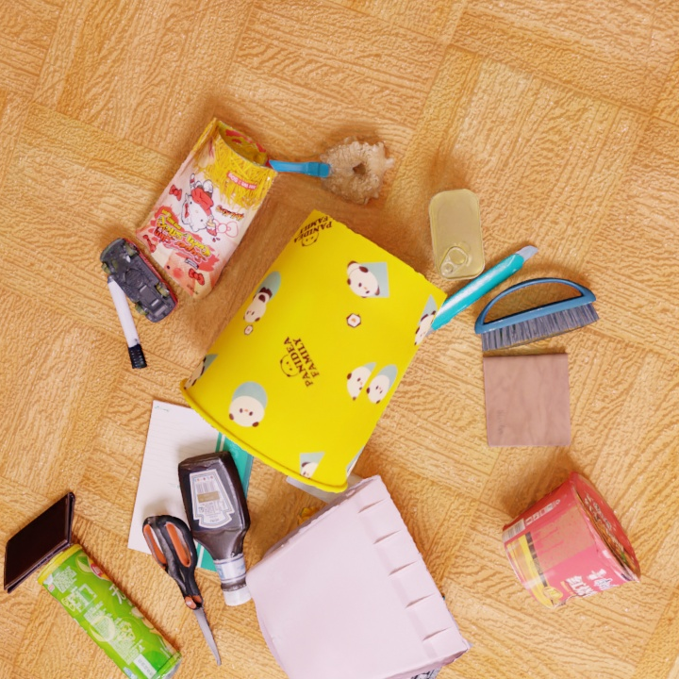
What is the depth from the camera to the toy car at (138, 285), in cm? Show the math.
Edge pixels: (109, 244), (168, 315)
Real size across the view: about 12.0 cm
Size in pixels = sqrt((168 - 109)^2 + (315 - 244)^2) = 92 px
Focal length: about 870 px
Depth = focal length * real size / size in pixels = 870 * 12.0 / 92 = 113.5 cm
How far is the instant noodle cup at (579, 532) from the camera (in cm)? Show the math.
Edge pixels: (571, 473), (626, 582)
Real size across the view: about 14.2 cm
Size in pixels = sqrt((626 - 571)^2 + (582 - 473)^2) = 122 px
Depth = focal length * real size / size in pixels = 870 * 14.2 / 122 = 101.3 cm
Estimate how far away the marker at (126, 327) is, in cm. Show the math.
Edge pixels: (111, 276), (139, 369)
Real size across the view: about 12.9 cm
Size in pixels = sqrt((139 - 111)^2 + (369 - 276)^2) = 97 px
Depth = focal length * real size / size in pixels = 870 * 12.9 / 97 = 115.7 cm
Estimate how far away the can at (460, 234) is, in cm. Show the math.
Edge pixels: (452, 190), (460, 279)
Real size across the view: about 10.6 cm
Size in pixels = sqrt((460 - 452)^2 + (279 - 190)^2) = 89 px
Depth = focal length * real size / size in pixels = 870 * 10.6 / 89 = 103.6 cm
